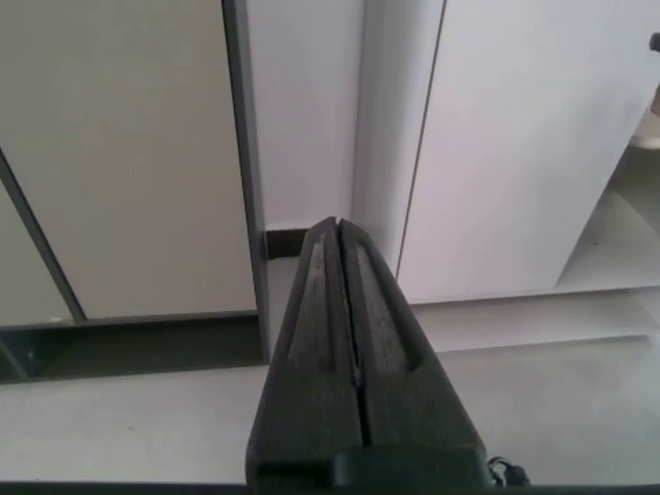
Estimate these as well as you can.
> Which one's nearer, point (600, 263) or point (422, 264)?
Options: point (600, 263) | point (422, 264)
point (422, 264)
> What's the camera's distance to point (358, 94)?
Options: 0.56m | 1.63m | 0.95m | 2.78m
0.56m
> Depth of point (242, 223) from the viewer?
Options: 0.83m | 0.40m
0.40m
